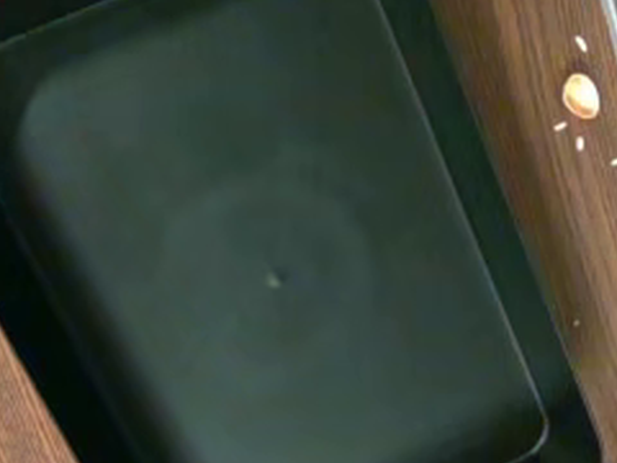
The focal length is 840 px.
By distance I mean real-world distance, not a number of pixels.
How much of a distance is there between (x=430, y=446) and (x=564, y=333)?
0.079 metres

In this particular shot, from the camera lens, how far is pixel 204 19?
0.338m

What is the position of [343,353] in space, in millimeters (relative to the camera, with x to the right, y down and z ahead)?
(16, 53, 359)

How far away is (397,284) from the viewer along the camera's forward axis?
35.7 cm

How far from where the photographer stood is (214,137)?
344 millimetres

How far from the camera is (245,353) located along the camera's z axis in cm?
35.6

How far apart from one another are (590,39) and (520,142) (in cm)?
5.3

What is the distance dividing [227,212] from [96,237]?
0.052m

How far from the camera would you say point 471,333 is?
1.188 ft

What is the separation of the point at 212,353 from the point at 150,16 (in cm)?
13.6

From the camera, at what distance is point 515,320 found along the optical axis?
14.21 inches

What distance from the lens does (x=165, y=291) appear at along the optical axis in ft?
1.150

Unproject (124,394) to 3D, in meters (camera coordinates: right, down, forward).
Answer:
(-0.075, 0.068, 0.355)

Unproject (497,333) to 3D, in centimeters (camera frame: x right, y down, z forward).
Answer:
(8.4, 4.5, 36.3)

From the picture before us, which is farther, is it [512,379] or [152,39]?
[512,379]

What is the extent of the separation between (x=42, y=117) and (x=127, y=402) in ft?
0.390

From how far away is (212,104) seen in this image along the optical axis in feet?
1.122

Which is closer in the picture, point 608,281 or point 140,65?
point 140,65

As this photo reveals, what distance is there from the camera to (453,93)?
1.093ft

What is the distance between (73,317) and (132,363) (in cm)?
3.0
